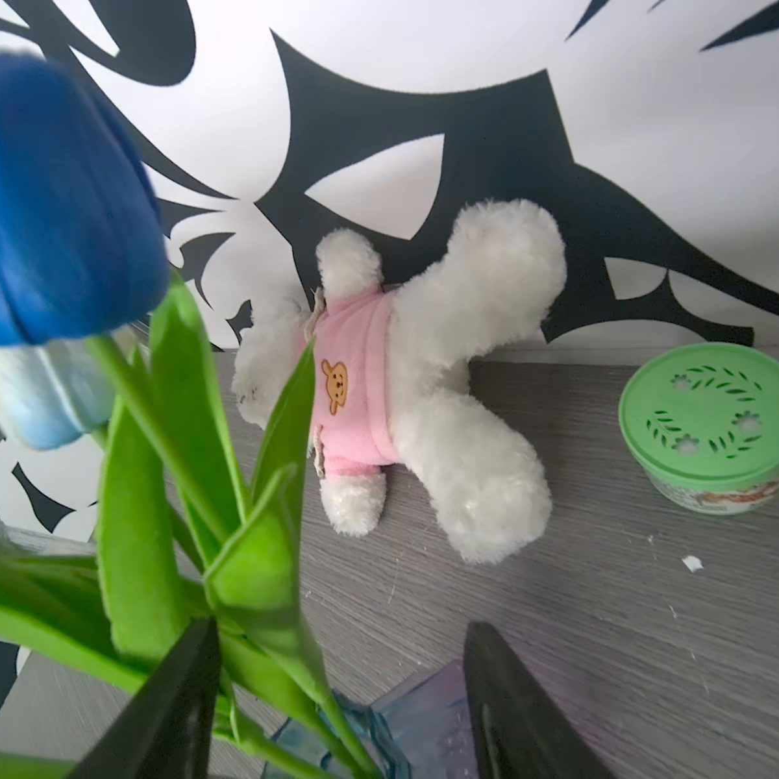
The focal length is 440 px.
Operator: Closer to the gripper's fingertips: the dark-blue tulip at [12, 201] or the round green-lidded tub at [713, 404]?
Robot: dark-blue tulip
Operator: To place the round green-lidded tub at [713, 404] at the white teddy bear at [396, 409], which direction across the image would it travel, left or right?
Robot: left
Operator: Toward the white teddy bear at [396, 409] in the image: is the dark-blue tulip at [12, 201] moved up or down?
Robot: down
Operator: Toward the dark-blue tulip at [12, 201]: does the white teddy bear at [396, 409] go closer to the camera or farther from the camera?
Robot: closer
